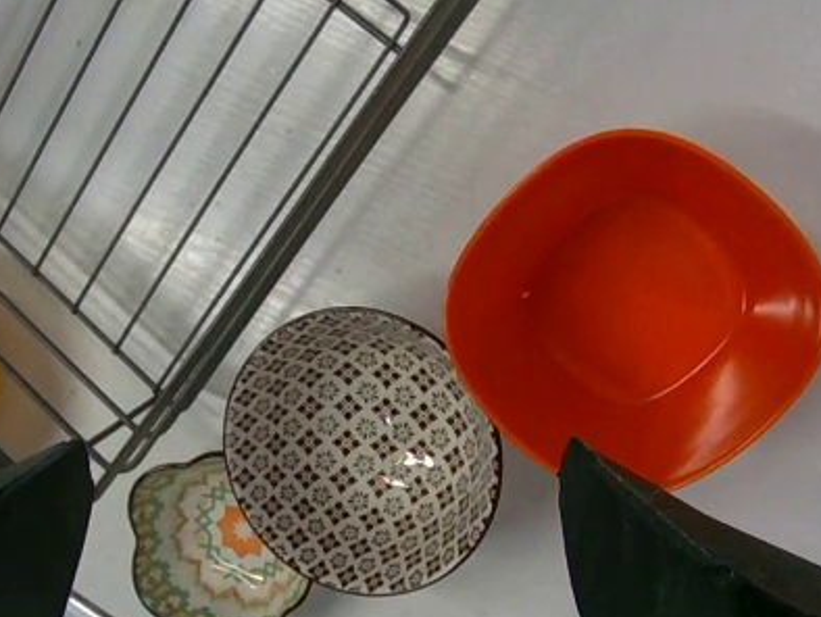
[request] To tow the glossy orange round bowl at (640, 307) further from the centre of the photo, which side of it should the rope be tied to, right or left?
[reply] right
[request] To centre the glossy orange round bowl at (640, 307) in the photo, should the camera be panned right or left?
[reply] right
